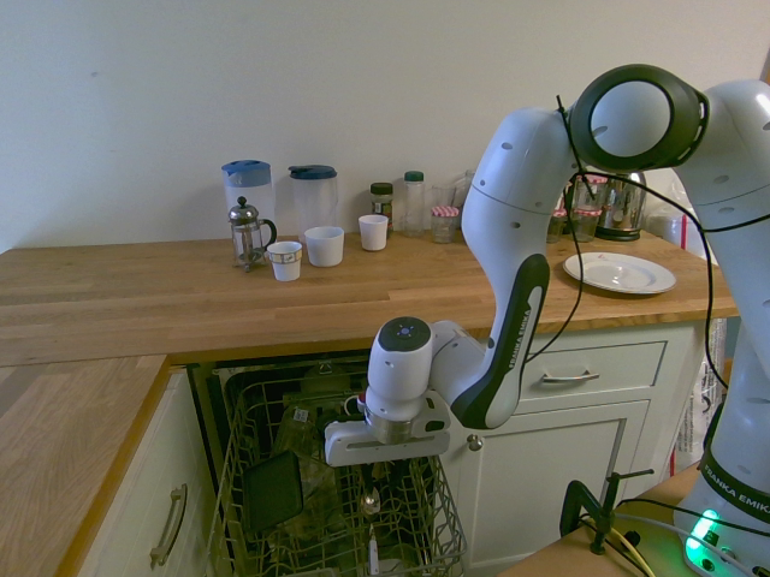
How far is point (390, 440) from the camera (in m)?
0.708
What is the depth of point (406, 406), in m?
0.678
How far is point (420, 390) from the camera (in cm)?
66.9
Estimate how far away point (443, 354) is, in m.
0.686
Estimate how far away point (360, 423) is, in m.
0.730
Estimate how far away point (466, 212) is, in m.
0.613
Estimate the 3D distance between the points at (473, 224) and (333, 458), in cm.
41.3
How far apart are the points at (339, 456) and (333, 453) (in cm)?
1.2
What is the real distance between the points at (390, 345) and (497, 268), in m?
0.172
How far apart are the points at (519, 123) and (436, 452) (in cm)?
51.6
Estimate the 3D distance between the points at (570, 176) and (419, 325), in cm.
26.7
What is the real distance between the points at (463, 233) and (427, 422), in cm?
28.7
